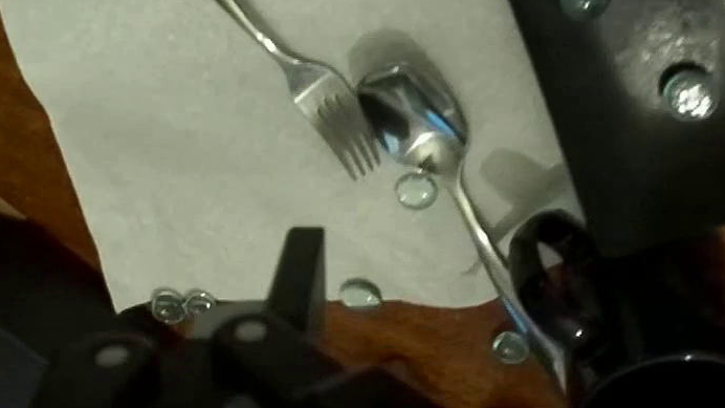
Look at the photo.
Is there a black cup in view? Return a boolean.
Answer: True
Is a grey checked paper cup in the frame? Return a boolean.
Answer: False
